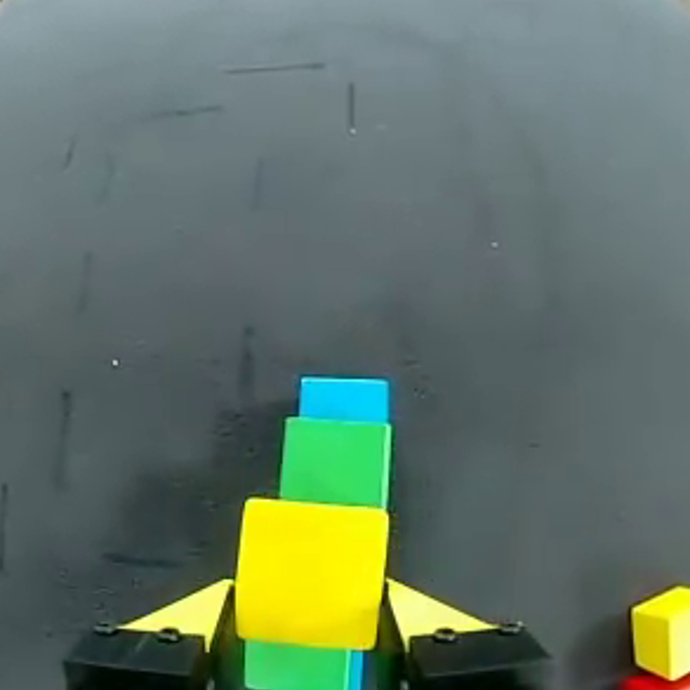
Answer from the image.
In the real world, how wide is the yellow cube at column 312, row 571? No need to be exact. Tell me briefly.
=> My estimate is 3 centimeters.
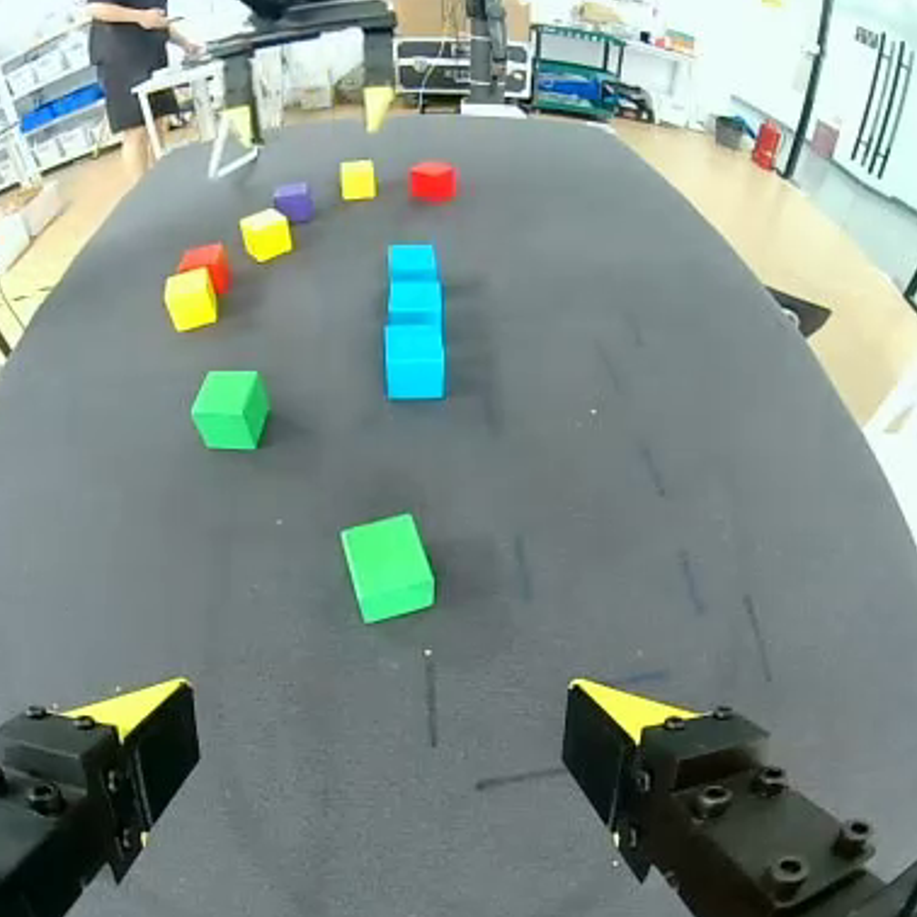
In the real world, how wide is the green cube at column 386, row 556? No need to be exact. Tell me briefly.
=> My estimate is 3 centimeters.
